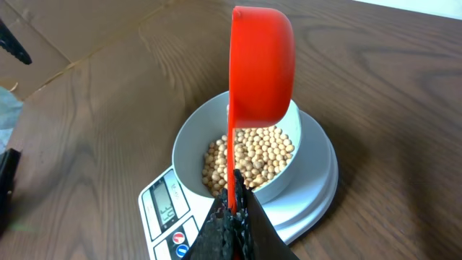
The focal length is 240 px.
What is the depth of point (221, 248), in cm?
6.1
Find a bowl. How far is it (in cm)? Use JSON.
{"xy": [204, 127], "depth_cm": 24.9}
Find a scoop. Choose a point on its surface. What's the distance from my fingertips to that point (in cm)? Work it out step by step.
Where the fingertips would meet: pixel (228, 214), depth ~ 9.5 cm
Scoop: pixel (262, 48), depth ~ 9.6 cm
Ahead = object depth - fingertip depth = 9.6 - 9.5 = 0.1 cm
Right of the fingertips ~ 1.4 cm
Down from the fingertips ~ -6.8 cm
Straight-line distance = sqrt(ahead**2 + right**2 + down**2) = sqrt(0.1**2 + 1.4**2 + (-6.8)**2) = 6.9 cm
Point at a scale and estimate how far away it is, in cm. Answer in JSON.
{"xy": [174, 209], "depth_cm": 25.8}
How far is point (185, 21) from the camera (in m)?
0.657
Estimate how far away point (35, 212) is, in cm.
38.2
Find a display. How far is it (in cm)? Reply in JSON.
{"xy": [161, 193], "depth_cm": 28.0}
